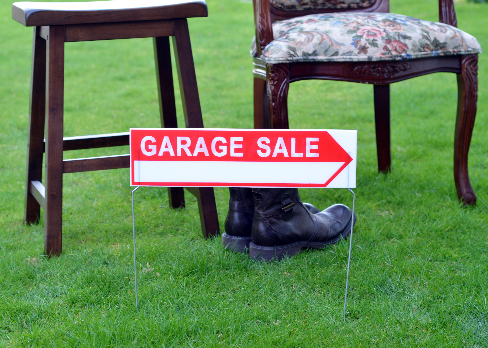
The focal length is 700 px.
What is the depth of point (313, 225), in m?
2.197
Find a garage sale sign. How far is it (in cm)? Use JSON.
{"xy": [243, 157], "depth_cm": 182.7}
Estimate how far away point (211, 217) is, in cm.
232.1
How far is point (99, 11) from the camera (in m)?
2.076
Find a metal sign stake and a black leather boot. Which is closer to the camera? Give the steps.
Metal sign stake: pixel (350, 252), depth ≈ 183.8 cm
Black leather boot: pixel (293, 224), depth ≈ 216.4 cm
Compare the depths: 183.8 < 216.4
Answer: metal sign stake
